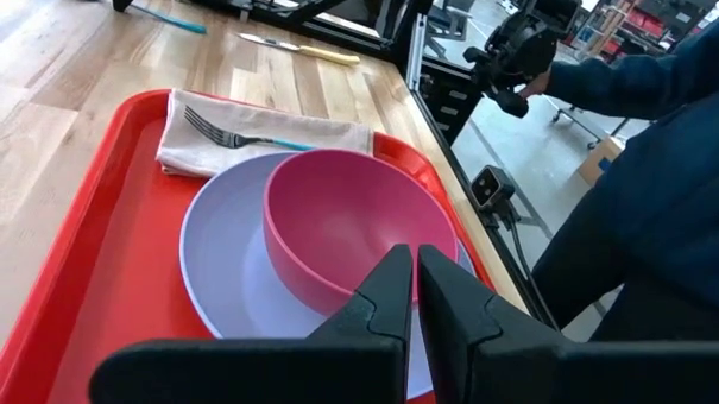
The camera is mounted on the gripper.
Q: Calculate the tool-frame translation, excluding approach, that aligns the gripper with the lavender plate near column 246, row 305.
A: left 11.1cm, down 11.5cm
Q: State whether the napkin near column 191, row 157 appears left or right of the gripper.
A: left
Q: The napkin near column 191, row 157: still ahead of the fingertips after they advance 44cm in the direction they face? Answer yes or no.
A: no
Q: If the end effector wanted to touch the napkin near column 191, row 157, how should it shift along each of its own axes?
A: left 19.6cm, down 3.4cm, forward 26.4cm
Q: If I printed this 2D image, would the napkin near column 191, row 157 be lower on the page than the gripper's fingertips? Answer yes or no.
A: no
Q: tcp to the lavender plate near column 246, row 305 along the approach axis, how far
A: about 14.0cm
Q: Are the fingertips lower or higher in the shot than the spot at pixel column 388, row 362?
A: higher
